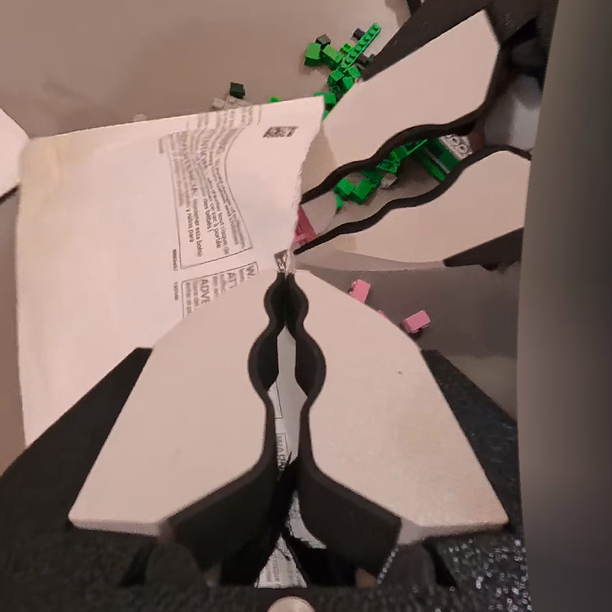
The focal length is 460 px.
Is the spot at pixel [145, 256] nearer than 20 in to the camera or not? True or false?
True.
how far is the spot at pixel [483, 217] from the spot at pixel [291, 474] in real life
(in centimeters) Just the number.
19.3
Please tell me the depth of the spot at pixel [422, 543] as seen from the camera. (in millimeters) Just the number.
63
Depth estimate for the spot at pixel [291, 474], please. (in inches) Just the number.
11.0
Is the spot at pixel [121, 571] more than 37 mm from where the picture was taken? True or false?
True.
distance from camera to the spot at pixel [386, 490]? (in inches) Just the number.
2.7
